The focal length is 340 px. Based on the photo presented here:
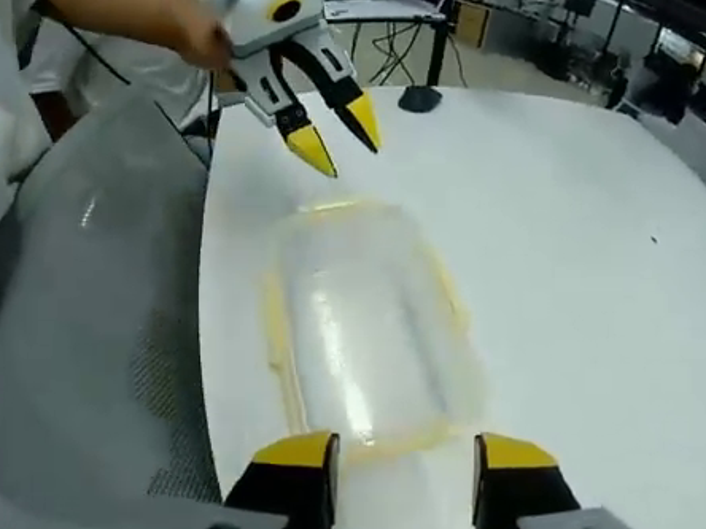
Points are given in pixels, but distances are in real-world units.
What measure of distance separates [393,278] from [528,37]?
5.091 meters

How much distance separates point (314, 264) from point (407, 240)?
0.314 ft

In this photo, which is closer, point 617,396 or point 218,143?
point 617,396

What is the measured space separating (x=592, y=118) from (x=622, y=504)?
0.861 meters

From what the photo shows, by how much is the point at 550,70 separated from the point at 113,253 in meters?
4.857

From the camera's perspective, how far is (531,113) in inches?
23.04

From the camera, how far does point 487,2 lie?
136.76 inches

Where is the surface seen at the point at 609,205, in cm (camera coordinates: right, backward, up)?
(38.4, -39.3, 9.4)

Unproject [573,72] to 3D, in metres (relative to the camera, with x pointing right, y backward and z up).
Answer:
(2.850, -3.237, 2.663)

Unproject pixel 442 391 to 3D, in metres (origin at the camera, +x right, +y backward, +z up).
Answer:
(0.065, -0.231, -0.096)

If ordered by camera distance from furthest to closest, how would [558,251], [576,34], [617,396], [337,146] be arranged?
1. [576,34]
2. [337,146]
3. [558,251]
4. [617,396]

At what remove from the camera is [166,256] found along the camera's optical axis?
30.2 cm

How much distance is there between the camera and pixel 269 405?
8.80 inches

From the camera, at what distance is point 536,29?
130.76 inches

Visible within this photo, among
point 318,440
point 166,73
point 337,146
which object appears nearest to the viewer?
point 318,440

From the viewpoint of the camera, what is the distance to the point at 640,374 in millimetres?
225

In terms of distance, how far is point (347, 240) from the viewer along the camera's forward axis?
0.328 m

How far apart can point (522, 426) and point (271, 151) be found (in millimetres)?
432

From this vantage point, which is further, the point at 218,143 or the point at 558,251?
the point at 218,143

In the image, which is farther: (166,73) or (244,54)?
(166,73)

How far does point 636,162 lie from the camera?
1.674 feet

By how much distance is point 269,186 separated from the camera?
38.4 cm

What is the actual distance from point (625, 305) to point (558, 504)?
336 millimetres
